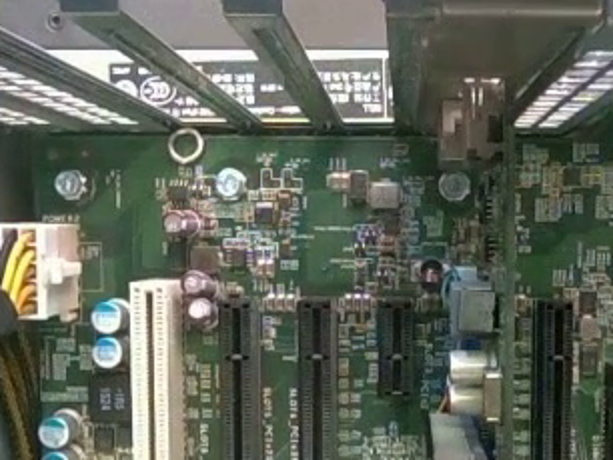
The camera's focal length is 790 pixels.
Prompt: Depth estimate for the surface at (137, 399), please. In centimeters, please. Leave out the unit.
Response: 20.4

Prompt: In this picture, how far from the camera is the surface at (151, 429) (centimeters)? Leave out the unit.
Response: 20.4

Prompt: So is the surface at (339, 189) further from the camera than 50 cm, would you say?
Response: No.

